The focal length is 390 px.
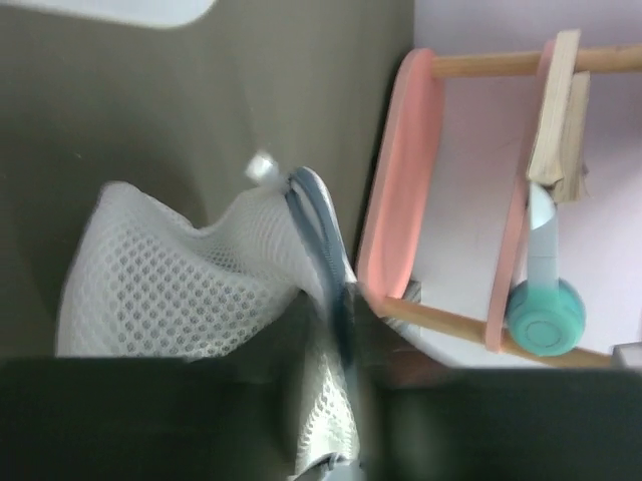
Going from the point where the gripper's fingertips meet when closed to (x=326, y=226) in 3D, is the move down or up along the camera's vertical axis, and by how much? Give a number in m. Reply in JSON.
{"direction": "up", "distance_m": 0.024}

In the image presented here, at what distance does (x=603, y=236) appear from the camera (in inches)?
23.59

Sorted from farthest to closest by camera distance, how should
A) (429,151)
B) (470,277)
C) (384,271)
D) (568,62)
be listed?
(470,277), (429,151), (384,271), (568,62)

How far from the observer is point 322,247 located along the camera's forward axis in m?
0.145

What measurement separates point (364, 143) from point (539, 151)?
0.199 metres

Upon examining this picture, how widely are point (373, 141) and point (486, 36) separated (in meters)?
0.249

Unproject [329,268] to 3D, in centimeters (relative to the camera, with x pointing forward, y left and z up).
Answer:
(14.2, -0.1, -1.0)

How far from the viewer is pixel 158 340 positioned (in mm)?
153

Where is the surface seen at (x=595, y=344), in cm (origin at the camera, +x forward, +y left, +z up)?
(68.2, -47.4, -18.2)

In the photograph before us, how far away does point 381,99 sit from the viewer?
1.692ft

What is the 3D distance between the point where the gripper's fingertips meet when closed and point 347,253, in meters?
0.364

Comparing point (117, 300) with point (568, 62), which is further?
point (568, 62)

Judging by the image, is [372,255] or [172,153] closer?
[172,153]

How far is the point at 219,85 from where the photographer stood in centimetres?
28.8

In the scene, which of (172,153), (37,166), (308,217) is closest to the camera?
(308,217)

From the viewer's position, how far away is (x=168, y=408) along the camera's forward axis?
32mm

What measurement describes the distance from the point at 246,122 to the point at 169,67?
7.7cm

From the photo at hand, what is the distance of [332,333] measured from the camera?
0.136m

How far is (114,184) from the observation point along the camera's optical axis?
0.229 meters

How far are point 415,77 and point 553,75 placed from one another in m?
0.189

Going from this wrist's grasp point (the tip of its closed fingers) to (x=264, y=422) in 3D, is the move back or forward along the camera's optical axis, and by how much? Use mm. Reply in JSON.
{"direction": "back", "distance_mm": 96}

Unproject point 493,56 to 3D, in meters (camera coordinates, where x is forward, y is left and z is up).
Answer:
(0.530, -0.228, 0.252)

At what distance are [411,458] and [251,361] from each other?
0.039 metres

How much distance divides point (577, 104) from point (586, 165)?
0.744 ft

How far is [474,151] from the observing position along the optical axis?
650 millimetres

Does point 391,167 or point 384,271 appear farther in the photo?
point 384,271

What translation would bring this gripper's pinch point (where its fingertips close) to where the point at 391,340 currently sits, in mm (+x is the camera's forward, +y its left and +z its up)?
(-60, -14, -3)
